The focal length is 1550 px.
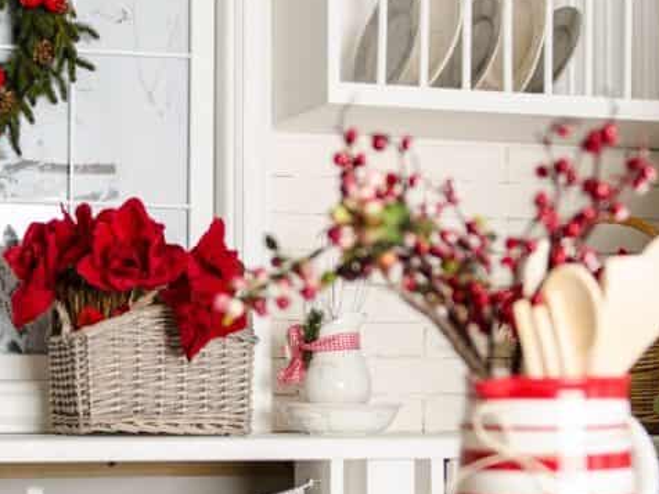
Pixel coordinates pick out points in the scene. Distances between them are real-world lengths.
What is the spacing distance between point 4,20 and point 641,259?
1.89 meters

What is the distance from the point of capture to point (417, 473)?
2.65 metres

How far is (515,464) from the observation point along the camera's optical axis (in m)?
1.25

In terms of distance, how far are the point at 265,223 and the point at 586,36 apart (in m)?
0.74

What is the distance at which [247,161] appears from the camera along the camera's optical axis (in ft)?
9.68

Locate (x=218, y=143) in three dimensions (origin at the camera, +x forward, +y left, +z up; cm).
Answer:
(299, 21, 20)

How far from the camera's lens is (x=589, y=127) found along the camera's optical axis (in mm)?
3036

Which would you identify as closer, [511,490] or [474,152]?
[511,490]

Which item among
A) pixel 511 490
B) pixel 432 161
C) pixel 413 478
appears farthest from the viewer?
pixel 432 161

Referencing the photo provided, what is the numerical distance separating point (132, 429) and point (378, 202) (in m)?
1.41

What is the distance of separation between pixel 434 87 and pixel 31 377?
909 mm

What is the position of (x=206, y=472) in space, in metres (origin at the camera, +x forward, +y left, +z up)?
(2.89, 0.23, -0.42)

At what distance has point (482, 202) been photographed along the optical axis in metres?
3.15

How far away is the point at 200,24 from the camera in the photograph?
3001 millimetres

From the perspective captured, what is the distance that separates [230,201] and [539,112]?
592 millimetres

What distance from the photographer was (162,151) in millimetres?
2965

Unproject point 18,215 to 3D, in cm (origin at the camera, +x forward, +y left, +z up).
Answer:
(286, 58, 6)

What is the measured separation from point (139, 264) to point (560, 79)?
1023 millimetres

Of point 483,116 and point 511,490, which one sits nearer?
point 511,490

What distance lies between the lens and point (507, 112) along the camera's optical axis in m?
2.86

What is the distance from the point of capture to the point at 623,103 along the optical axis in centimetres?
297

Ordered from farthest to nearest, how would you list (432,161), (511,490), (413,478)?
(432,161) → (413,478) → (511,490)

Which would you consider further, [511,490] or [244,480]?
[244,480]
